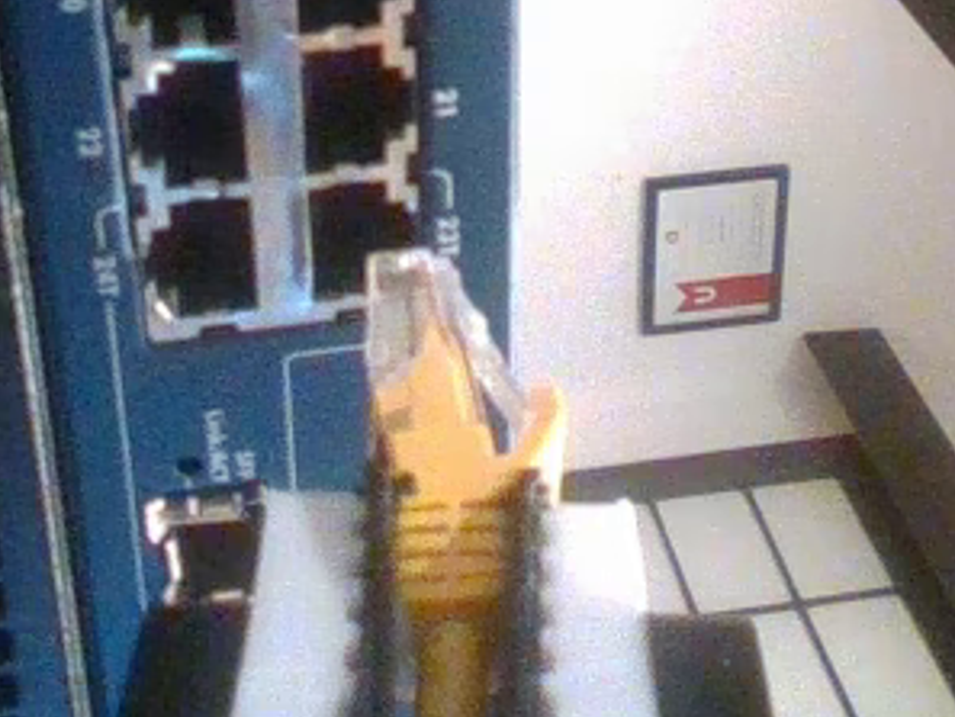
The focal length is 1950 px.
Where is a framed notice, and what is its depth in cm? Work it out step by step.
Position in the image: (709, 223)
Endpoints: (644, 249), (782, 249)
Size in the image = 782 - 644 = 138 px
Actual size ≈ 25.6 cm
Depth = focal length * actual size / size in the image = 1950 * 25.6 / 138 = 361.7 cm
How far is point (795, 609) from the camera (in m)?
3.371
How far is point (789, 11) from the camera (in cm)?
319.3
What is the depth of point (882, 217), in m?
3.513
